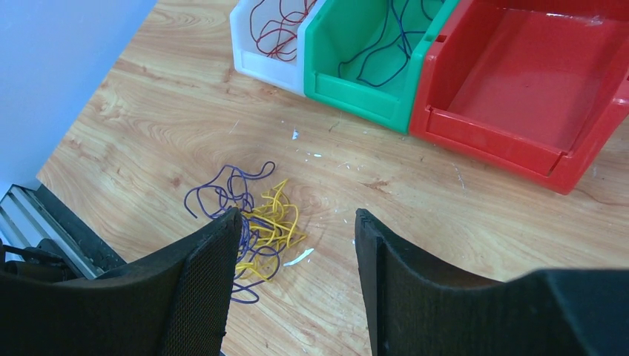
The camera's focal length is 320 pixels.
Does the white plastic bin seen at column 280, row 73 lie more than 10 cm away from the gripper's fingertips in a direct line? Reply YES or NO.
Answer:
YES.
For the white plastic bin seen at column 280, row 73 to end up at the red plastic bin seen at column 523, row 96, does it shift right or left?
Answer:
right
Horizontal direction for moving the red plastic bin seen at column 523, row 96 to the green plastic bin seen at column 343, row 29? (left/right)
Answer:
left
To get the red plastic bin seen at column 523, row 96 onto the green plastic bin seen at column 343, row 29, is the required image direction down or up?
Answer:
up
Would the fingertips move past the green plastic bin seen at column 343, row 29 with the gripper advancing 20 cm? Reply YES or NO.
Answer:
NO.
